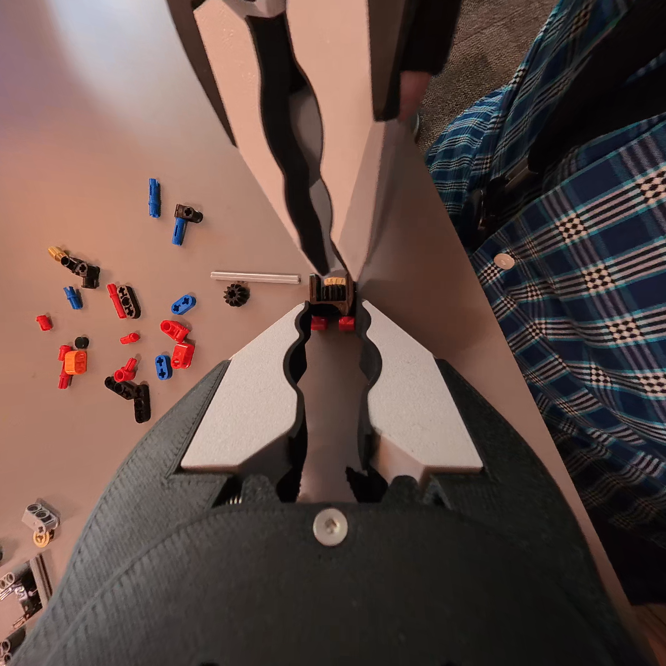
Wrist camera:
Distance of the table at 108,108 from the lens?
19.5 centimetres.

Distance of point 269,65 from the lens?
9.6 centimetres.

Distance of point 647,191 from the lens?
8.9 centimetres.

Distance of point 631,84 from the lens?
8.4 centimetres.

Distance of point 270,141 from the lens?
10.8 centimetres.

Distance of point 663,356 from the lens?
9.4 centimetres.

